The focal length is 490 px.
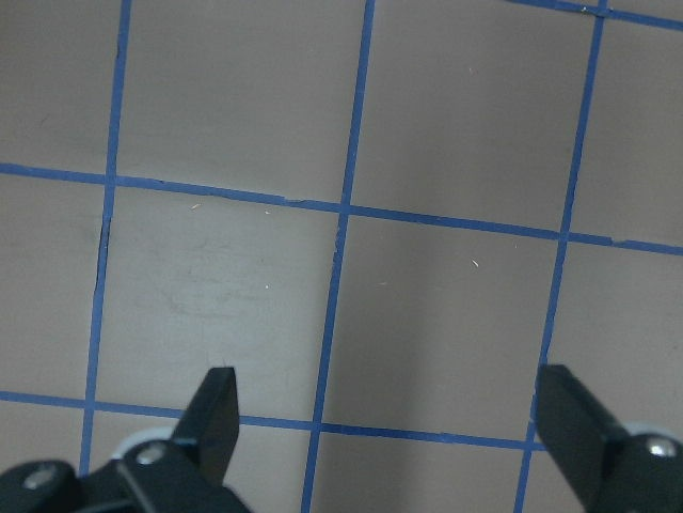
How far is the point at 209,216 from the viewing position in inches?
20.38

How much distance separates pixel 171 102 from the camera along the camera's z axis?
50.9 centimetres

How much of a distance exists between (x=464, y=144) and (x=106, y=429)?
48.5 centimetres

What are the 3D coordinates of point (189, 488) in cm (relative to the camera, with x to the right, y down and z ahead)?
(-2.7, 4.0, 8.6)

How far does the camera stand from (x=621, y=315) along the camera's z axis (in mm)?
551

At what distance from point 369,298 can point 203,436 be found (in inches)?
16.93

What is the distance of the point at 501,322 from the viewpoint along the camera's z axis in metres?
0.54

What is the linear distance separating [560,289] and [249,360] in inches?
13.71

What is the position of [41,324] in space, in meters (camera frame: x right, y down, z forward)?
(-0.313, 0.068, 0.510)

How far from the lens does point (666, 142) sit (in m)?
0.55

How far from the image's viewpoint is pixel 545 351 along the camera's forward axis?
1.792 ft

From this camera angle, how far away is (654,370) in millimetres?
556

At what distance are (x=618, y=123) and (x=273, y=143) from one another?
37.8cm

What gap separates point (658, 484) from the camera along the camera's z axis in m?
0.09

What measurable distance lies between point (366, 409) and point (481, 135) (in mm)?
321

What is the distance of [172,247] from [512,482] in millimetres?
450

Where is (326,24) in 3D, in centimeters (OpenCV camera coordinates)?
(-1.9, -24.4, 51.6)

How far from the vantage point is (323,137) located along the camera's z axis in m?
0.52
